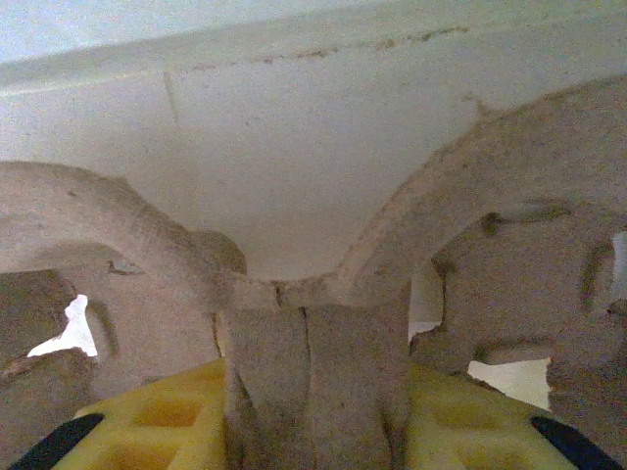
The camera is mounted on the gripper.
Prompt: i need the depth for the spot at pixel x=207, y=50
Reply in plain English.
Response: The spot at pixel x=207, y=50 has a depth from the camera of 9.4 centimeters.

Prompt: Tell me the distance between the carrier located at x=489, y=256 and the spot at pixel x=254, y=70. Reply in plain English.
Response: The carrier located at x=489, y=256 and the spot at pixel x=254, y=70 are 7.2 centimeters apart.

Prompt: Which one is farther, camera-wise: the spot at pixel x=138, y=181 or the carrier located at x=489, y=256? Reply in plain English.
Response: Of the spot at pixel x=138, y=181 and the carrier located at x=489, y=256, the one sitting further away is the spot at pixel x=138, y=181.

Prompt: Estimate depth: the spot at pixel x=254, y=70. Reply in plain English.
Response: Measured from the camera, the spot at pixel x=254, y=70 is 9.4 centimeters away.

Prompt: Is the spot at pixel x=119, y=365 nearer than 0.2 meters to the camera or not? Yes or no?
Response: Yes.

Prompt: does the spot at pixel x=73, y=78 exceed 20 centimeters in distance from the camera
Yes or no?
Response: No.

